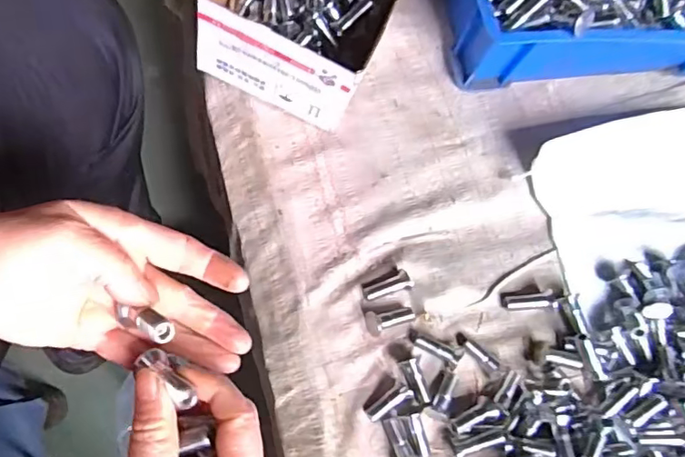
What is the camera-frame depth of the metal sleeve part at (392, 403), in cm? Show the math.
Edge pixels: (368, 419), (409, 389)
Real size parallel to the image plane ≈ 3.7 cm
Size in pixels = sqrt((409 - 368)^2 + (419 - 389)^2) = 51 px
Focal length ≈ 560 px
Distance from the camera = focal length * real size / size in pixels = 560 * 3.7 / 51 = 40.6 cm
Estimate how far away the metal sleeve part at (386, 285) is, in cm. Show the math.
Edge pixels: (361, 292), (409, 276)
Real size parallel to the image plane ≈ 3.9 cm
Size in pixels = sqrt((409 - 361)^2 + (292 - 276)^2) = 51 px
Distance from the camera = focal length * real size / size in pixels = 560 * 3.9 / 51 = 42.8 cm
